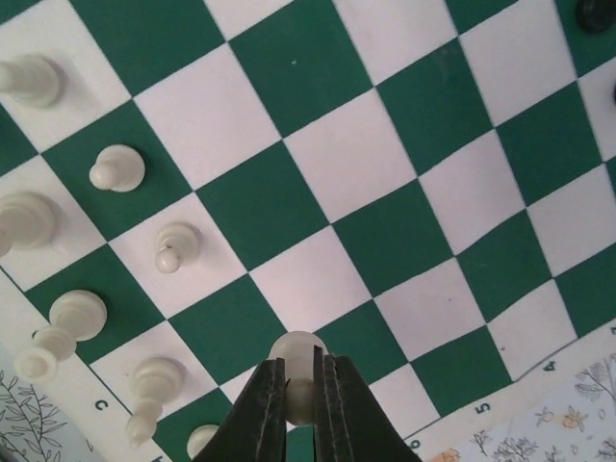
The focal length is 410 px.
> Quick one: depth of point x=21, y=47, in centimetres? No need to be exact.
approximately 13 centimetres
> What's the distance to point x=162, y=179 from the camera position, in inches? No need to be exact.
approximately 6 inches
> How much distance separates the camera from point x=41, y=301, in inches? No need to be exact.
approximately 6 inches
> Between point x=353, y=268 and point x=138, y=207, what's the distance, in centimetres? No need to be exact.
approximately 8 centimetres
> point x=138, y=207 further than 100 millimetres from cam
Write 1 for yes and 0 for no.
1
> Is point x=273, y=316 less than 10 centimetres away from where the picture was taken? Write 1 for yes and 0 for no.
0
